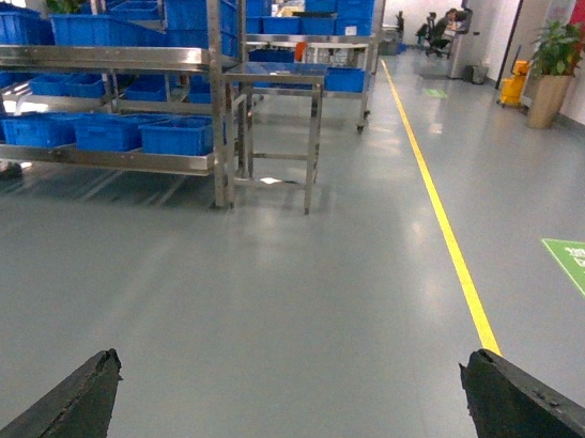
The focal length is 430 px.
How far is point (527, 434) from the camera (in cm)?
8.0
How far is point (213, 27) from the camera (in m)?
2.10
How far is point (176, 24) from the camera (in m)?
2.48
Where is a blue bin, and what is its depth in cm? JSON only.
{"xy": [180, 136], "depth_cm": 231.9}
